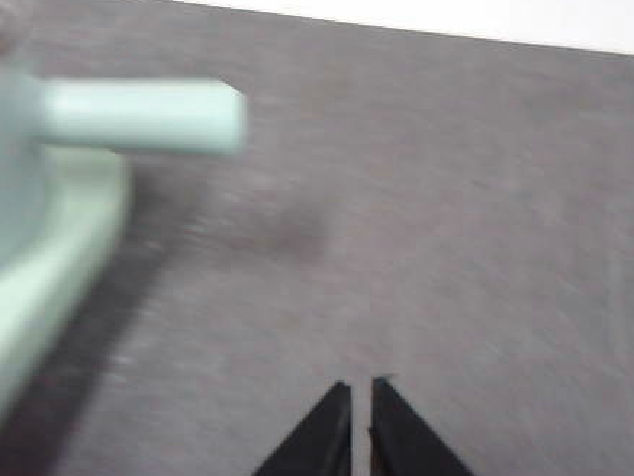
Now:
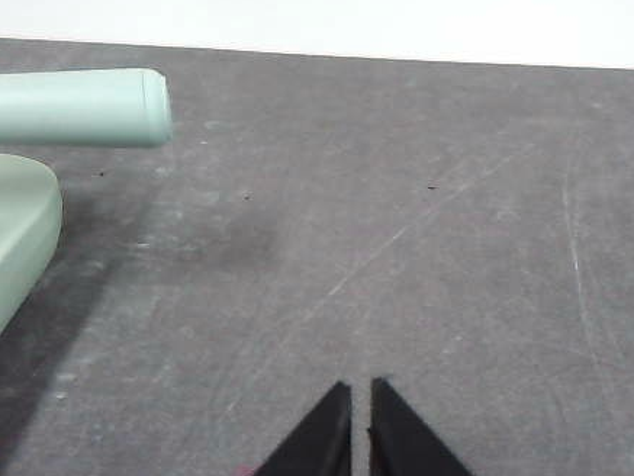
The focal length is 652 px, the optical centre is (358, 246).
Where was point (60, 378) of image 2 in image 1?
[118, 360]
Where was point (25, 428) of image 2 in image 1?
[89, 405]
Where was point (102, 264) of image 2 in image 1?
[159, 246]
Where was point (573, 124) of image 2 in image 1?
[629, 121]
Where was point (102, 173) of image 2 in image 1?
hidden
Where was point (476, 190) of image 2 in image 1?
[522, 190]
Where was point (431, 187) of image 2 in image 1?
[478, 184]
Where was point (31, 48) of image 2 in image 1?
[96, 7]
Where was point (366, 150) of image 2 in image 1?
[416, 138]
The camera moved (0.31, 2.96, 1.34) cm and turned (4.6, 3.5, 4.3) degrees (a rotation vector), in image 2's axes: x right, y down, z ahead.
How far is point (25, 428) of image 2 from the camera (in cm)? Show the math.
Same point in image 1: (89, 405)
Lens distortion: small
With the camera's turn undone = (89, 405) rotated by (-4.6, -3.5, -4.3) degrees = (49, 489)
Parallax in y = 489 - 428 = 61 px
Pixels from centre = 489 - 246 = 243 px
Depth = (focal length * move down - pixels from centre * move ahead) / parallax = (652 * 2.96 - 243 * 1.34) / 61 = (1929.92 - 325.62) / 61 = 1604.3 / 61 = 26.3 cm
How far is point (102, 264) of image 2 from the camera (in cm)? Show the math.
Same point in image 1: (159, 246)
Lens distortion: small
With the camera's turn undone = (159, 246) rotated by (-4.6, -3.5, -4.3) degrees = (116, 316)
Parallax in y = 316 - 264 = 52 px
Pixels from centre = 316 - 246 = 70 px
Depth = (focal length * move down - pixels from centre * move ahead) / parallax = (652 * 2.96 - 70 * 1.34) / 52 = (1929.92 - 93.8) / 52 = 1836.12 / 52 = 35.3 cm
